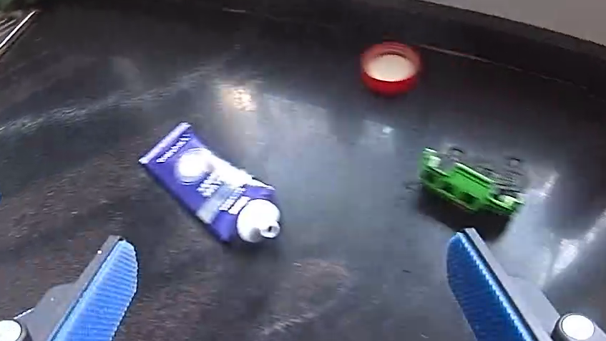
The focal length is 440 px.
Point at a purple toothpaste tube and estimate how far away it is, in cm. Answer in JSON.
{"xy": [229, 202], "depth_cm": 32.9}
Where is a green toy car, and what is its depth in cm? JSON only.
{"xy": [496, 189], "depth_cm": 27.6}
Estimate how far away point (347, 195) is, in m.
0.33
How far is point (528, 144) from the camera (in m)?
0.33
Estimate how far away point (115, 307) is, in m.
0.10
